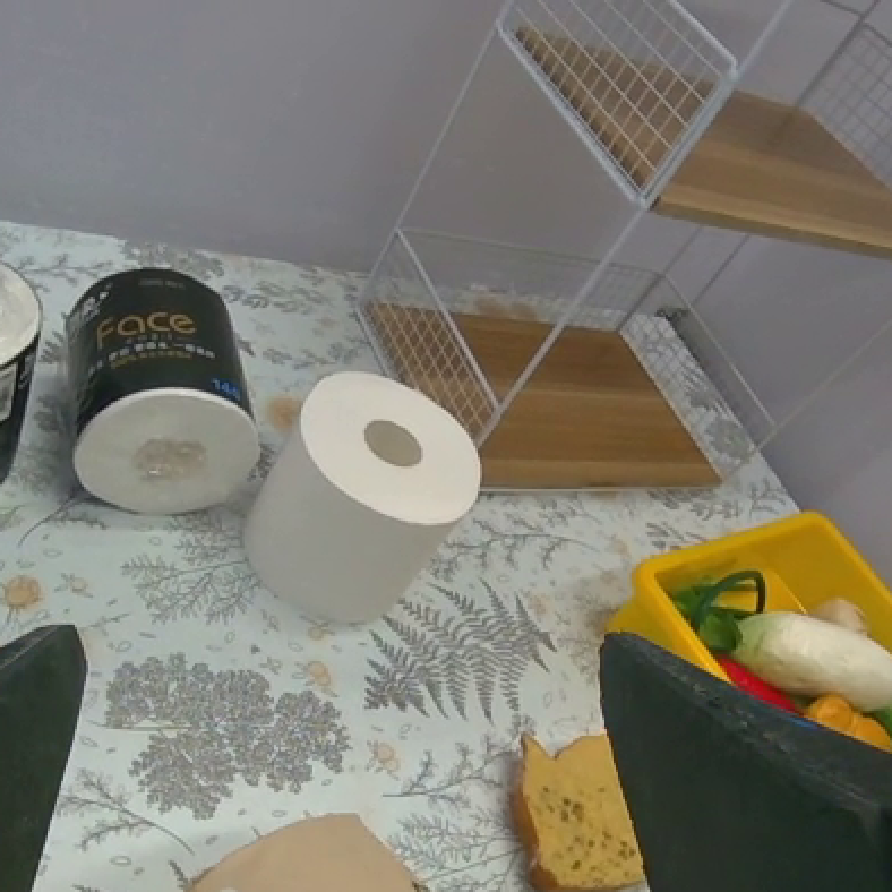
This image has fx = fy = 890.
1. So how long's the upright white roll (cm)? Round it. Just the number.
14
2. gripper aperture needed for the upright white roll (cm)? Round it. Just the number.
10
